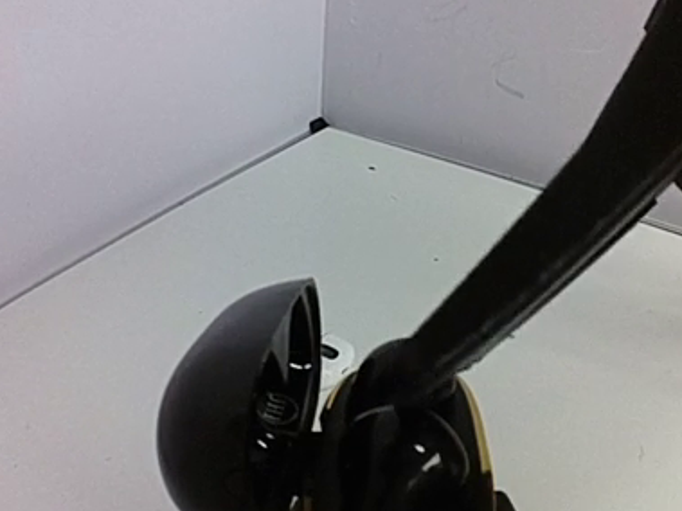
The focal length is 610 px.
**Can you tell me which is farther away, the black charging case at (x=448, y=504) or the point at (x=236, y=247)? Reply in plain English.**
The point at (x=236, y=247) is farther.

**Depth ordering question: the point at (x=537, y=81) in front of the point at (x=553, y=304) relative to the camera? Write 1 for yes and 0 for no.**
0

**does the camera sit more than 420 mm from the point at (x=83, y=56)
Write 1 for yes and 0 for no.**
1

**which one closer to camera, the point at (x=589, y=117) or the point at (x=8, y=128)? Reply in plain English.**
The point at (x=8, y=128) is closer to the camera.

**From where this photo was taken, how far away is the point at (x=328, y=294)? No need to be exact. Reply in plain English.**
588 mm or so.

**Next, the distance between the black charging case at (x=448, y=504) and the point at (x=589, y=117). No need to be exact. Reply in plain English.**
Looks like 775 mm.

